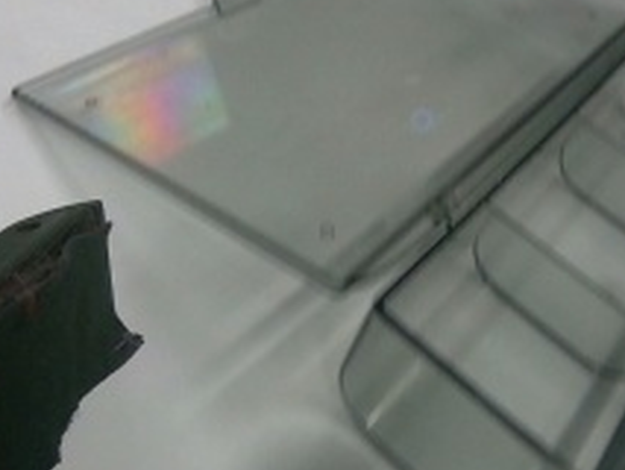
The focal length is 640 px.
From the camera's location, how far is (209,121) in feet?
0.665

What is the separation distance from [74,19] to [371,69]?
0.343 feet

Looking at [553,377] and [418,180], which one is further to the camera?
[418,180]

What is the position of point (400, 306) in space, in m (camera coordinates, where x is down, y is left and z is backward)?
(0.020, -0.024, -0.174)

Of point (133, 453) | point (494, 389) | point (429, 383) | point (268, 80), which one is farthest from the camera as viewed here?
point (268, 80)

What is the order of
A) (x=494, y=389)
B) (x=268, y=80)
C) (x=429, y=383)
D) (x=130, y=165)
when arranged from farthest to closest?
(x=268, y=80)
(x=130, y=165)
(x=494, y=389)
(x=429, y=383)

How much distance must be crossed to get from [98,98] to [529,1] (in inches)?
7.95

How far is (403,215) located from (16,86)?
4.87 inches

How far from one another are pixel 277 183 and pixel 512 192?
79mm

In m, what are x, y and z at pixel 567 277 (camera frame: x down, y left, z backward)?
(0.013, -0.079, -0.192)

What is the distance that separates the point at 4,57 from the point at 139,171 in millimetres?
61

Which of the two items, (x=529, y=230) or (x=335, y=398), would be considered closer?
(x=335, y=398)

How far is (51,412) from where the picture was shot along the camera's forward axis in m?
0.077

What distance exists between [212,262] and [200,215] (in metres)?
0.016

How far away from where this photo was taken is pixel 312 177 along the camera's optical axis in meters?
0.197

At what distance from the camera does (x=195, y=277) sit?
0.169 meters

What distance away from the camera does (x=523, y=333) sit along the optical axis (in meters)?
0.177

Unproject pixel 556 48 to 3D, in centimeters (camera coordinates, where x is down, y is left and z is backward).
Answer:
(-8.1, -10.6, -27.0)

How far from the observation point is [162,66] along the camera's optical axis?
0.213m

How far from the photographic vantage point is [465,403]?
11.6 centimetres

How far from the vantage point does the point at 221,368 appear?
156 mm

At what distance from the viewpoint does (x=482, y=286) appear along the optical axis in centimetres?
18.4

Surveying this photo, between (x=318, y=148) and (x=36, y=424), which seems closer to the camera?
(x=36, y=424)
